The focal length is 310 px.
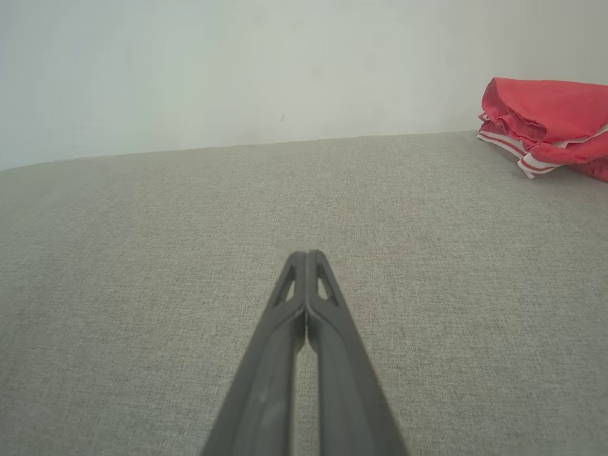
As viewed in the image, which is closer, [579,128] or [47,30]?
[579,128]

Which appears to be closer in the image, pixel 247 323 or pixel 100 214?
pixel 247 323

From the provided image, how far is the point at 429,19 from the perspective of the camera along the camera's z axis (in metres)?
0.504

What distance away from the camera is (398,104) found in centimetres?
57.2

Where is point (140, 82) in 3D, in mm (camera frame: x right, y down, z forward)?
(-305, -274, 609)

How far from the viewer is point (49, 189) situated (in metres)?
0.405

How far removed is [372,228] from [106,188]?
0.315 m

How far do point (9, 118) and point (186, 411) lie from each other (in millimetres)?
834

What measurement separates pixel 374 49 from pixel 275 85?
18.3 cm

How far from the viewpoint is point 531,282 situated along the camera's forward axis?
0.611 ft

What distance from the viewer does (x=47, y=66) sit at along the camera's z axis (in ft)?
2.014

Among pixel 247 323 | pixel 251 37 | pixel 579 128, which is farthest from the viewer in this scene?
pixel 251 37

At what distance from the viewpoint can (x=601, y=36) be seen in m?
0.477

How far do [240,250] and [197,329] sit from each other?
0.070 m

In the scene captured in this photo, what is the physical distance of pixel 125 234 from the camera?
0.922 feet

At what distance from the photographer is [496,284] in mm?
188

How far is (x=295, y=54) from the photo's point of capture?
0.556 metres

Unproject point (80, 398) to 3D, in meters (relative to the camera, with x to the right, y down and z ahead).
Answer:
(-0.127, 0.097, 0.170)

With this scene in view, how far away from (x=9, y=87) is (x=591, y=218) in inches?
37.72

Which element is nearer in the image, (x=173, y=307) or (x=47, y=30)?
(x=173, y=307)

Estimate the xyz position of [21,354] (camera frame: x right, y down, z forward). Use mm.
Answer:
(-184, 82, 196)

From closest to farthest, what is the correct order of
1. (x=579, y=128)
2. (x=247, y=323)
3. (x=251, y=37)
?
1. (x=247, y=323)
2. (x=579, y=128)
3. (x=251, y=37)

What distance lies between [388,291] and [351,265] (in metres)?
0.033
